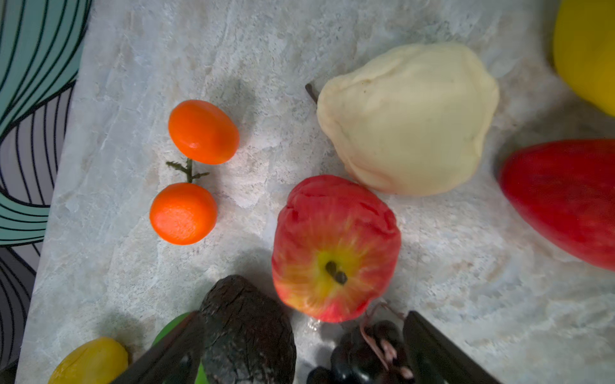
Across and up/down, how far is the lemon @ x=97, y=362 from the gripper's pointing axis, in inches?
left 6.9 in, down 4.4 in

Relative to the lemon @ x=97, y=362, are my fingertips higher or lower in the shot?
higher

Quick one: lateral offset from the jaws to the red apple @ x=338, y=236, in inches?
right 0.6 in

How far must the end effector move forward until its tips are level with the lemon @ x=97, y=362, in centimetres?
4.0 cm

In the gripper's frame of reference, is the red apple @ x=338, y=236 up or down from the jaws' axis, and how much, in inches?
up 1.3 in

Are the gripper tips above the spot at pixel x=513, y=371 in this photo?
yes

